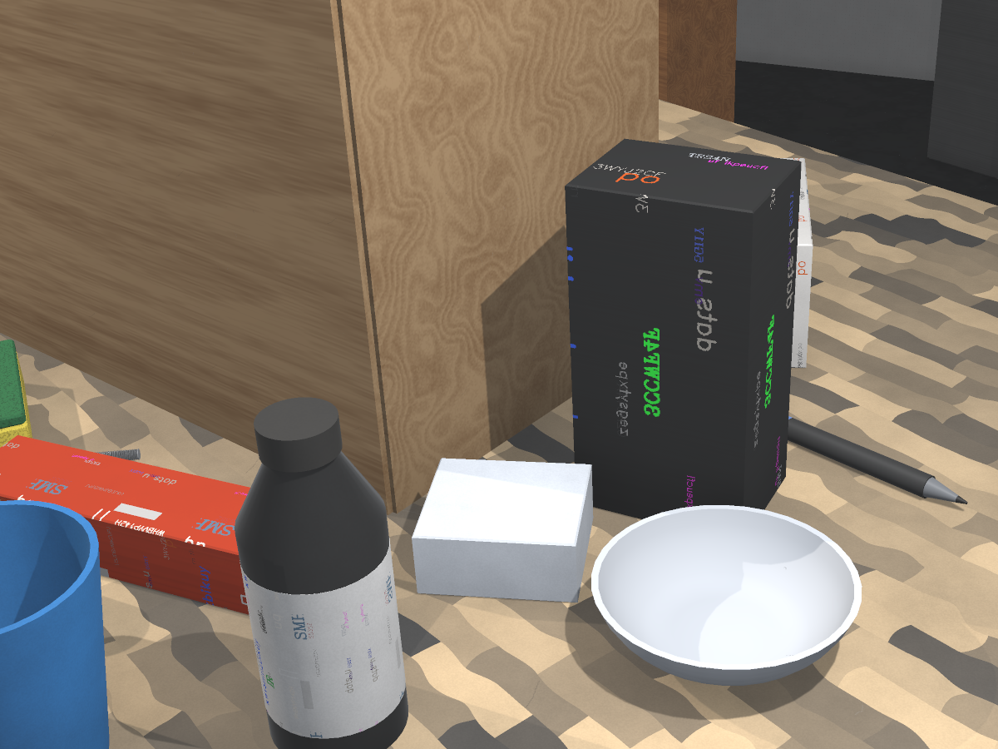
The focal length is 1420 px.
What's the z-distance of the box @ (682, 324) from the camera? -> 618 mm
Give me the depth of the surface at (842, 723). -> 553 mm
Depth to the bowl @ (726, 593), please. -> 621 mm
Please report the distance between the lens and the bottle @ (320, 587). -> 506 mm
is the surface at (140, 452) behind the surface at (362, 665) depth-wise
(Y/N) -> Y
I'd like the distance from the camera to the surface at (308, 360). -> 686 mm
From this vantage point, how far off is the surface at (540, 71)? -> 685 mm
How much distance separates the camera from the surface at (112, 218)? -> 752 mm
